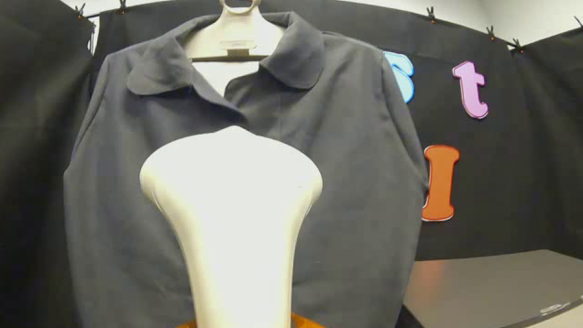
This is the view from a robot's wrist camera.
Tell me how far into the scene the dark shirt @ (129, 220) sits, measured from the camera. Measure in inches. 12.0 in
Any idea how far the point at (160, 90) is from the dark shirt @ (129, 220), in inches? 7.3 in
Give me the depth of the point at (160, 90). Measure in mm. 333 mm
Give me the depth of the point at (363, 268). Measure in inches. 12.6 in
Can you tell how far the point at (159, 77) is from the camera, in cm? 33.7 cm
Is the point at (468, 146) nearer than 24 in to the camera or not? No
